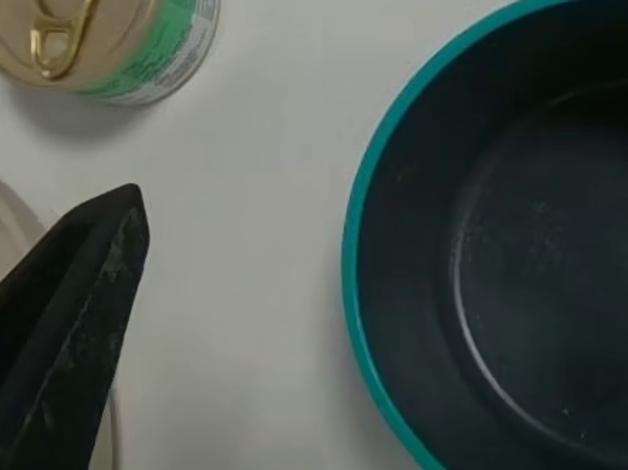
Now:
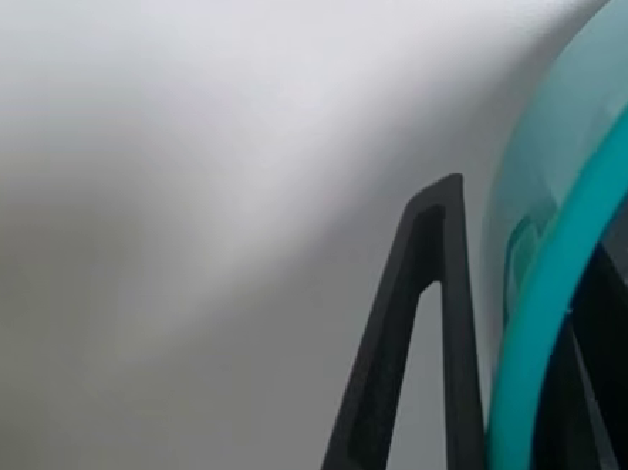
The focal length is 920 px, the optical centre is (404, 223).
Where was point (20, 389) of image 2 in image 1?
[186, 361]
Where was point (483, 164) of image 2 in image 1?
hidden
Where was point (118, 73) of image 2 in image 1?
[237, 166]
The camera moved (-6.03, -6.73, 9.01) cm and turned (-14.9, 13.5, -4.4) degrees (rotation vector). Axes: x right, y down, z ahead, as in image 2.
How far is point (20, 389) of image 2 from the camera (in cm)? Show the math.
Match in image 1: (186, 361)
Lens distortion: small
Without the rotation = (186, 361) rotated by (14.9, -13.5, 4.4) degrees = (-63, 93)
Disparity in y = 93 − 389 = -296 px
Pixels from centre = 93 − 223 = -130 px
Depth = (focal length × move down − pixels from centre × move ahead) / disparity = (920 × (-6.73) − (-130) × 9.01) / (-296) = (-6191.6 − (-1171.3)) / (-296) = -5020.3 / (-296) = 17.0 cm
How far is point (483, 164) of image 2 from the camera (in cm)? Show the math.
Match in image 1: hidden, so can't triangulate
Depth ≈ 15.6 cm
